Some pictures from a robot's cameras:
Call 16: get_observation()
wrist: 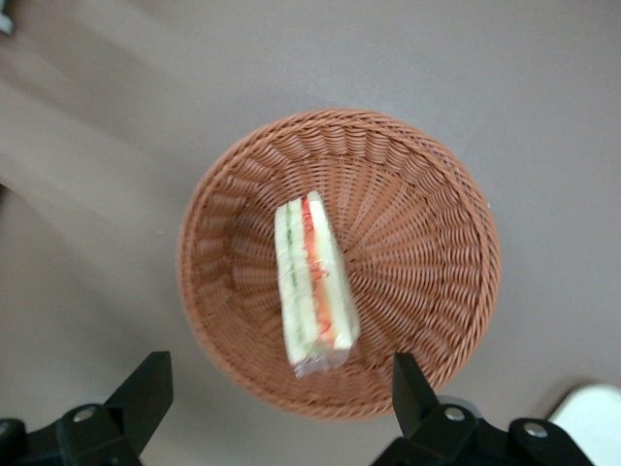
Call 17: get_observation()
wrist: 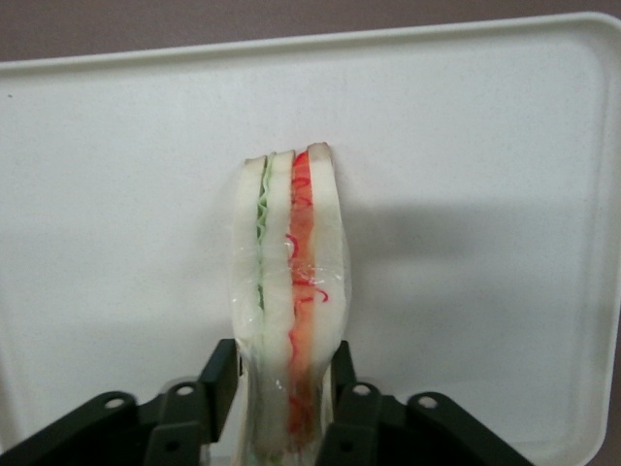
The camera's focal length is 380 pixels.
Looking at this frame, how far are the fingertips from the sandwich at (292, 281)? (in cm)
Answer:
4 centimetres
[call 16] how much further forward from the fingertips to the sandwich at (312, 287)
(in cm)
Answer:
14 centimetres
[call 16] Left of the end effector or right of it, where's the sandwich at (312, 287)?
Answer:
right
